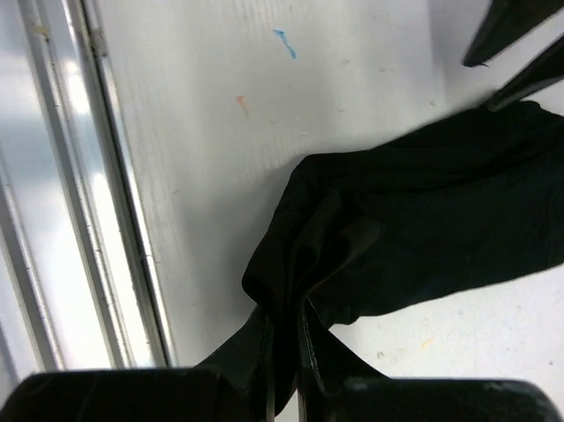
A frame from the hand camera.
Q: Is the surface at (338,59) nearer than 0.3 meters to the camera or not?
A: Yes
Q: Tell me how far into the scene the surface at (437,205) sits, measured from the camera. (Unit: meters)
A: That's 0.19 meters.
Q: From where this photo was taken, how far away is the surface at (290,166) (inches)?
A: It's about 7 inches away.
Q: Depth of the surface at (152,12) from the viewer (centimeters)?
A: That's 15 centimeters.
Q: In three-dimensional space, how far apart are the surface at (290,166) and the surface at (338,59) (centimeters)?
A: 6 centimeters
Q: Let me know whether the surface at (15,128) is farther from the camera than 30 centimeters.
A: No
